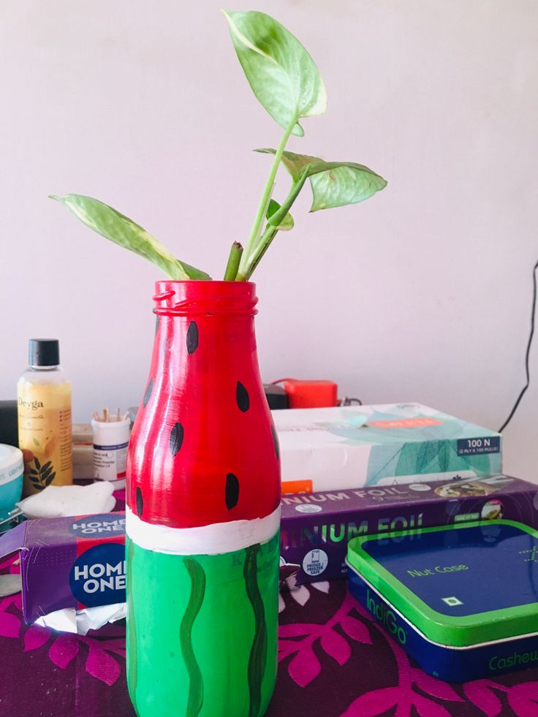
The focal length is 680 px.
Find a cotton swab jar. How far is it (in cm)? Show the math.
Location: (110, 446)
Edge pixels: (107, 408), (114, 489)
Size in pixels = sqrt((114 - 107)**2 + (489 - 408)**2) = 81 px
True size ~ 5.9 cm
Depth = focal length * true size / size in pixels = 680 * 5.9 / 81 = 49.5 cm
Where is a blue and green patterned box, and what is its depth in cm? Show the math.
Location: (380, 447)
Edge pixels: (281, 447), (501, 445)
Size in pixels = sqrt((501 - 281)**2 + (447 - 445)**2) = 220 px
True size ~ 14.6 cm
Depth = focal length * true size / size in pixels = 680 * 14.6 / 220 = 45.1 cm
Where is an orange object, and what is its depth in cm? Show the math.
Location: (311, 393)
Edge pixels: (286, 392), (336, 395)
Size in pixels = sqrt((336 - 286)**2 + (395 - 392)**2) = 50 px
True size ~ 4.3 cm
Depth = focal length * true size / size in pixels = 680 * 4.3 / 50 = 58.5 cm
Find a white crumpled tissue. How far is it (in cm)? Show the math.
Location: (69, 501)
Edge pixels: (18, 506), (112, 495)
Size in pixels = sqrt((112 - 18)**2 + (506 - 495)**2) = 95 px
True size ~ 6.1 cm
Depth = focal length * true size / size in pixels = 680 * 6.1 / 95 = 43.7 cm
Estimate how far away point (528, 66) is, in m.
0.685
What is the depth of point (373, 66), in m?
0.646
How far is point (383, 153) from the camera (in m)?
0.661
